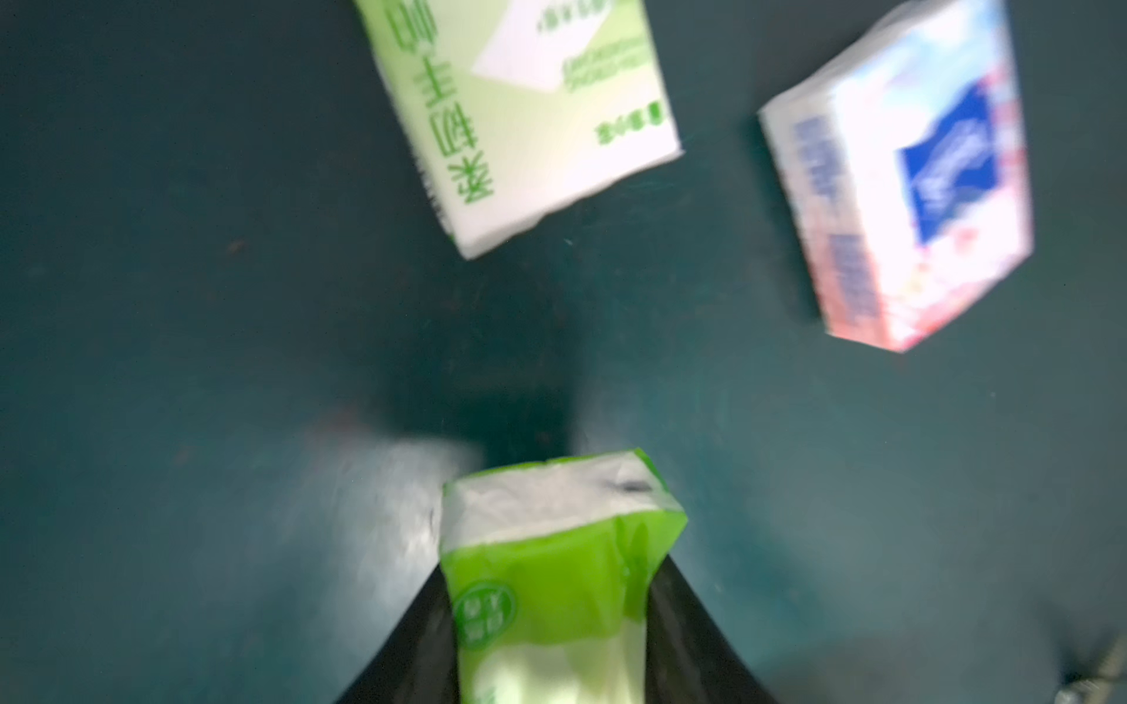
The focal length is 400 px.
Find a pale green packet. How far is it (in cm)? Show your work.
Pixel: (518, 116)
Edges: (406, 132), (650, 33)
Span in the image = √((650 - 406)² + (132 - 33)²) = 263 px
Physical span ≈ 5.2 cm
Depth = focal length · physical span / span in the image = 400 · 5.2 / 263 = 7.9 cm
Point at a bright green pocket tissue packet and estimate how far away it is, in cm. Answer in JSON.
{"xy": [548, 548], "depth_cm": 7.3}
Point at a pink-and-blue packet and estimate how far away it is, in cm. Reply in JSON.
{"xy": [897, 177], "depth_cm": 10.1}
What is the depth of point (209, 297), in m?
0.092
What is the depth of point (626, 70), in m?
0.079
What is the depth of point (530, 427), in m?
0.120
